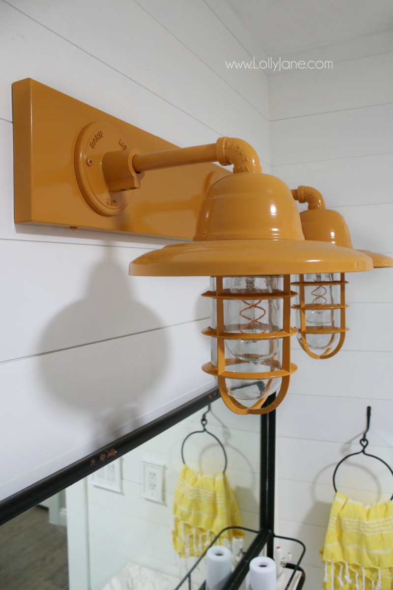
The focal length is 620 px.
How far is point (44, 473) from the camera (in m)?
0.82
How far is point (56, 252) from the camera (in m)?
0.83
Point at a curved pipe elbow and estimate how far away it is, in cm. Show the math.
Pixel: (237, 155)
Edges: (216, 142), (262, 168)
Span in pixels = √((262 − 216)² + (168 − 142)²) = 53 px
Actual span ≈ 6.2 cm
Depth = focal length × actual span / span in pixels = 620 × 6.2 / 53 = 72.5 cm
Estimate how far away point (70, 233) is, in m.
0.86
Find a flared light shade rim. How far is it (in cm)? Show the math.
Pixel: (249, 259)
Edges: (130, 262), (368, 257)
Span in pixels = √((368 − 130)² + (262 − 257)²) = 238 px
Actual span ≈ 22.7 cm
Depth = focal length × actual span / span in pixels = 620 × 22.7 / 238 = 59.1 cm
